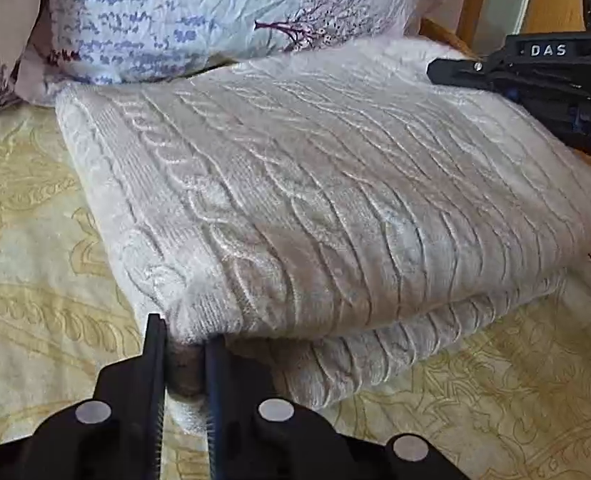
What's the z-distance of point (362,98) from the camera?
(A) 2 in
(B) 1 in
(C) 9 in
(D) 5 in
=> (C)
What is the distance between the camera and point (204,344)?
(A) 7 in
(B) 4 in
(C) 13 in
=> (B)
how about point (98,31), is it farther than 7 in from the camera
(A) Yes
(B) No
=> (A)
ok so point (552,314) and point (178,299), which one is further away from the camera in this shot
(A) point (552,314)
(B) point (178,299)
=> (A)
